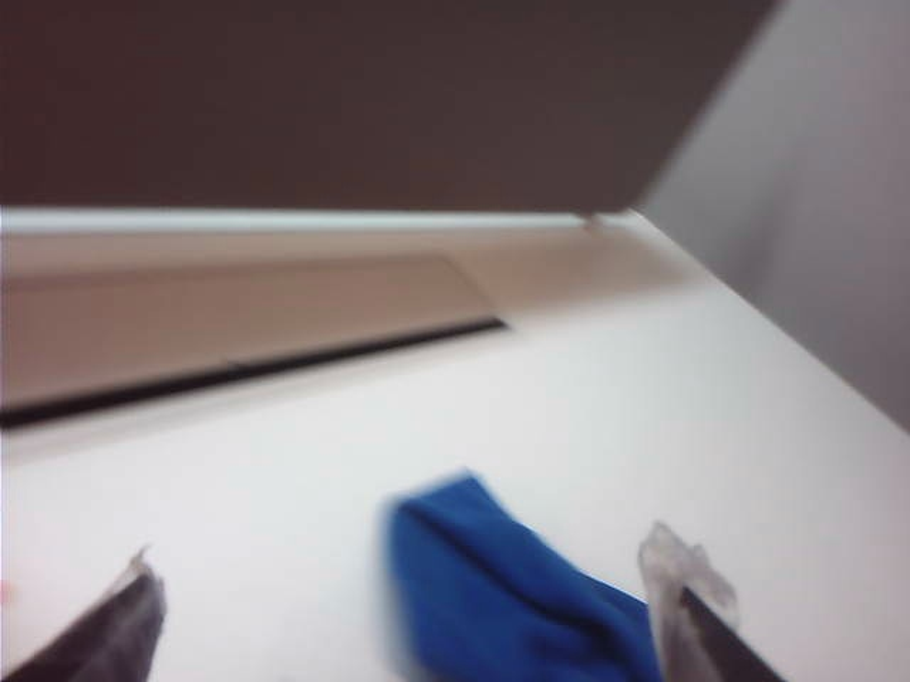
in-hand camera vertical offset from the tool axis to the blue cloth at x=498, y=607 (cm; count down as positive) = 19.2
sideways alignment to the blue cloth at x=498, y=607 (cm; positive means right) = 2.3
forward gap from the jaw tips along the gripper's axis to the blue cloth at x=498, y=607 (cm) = 15.4
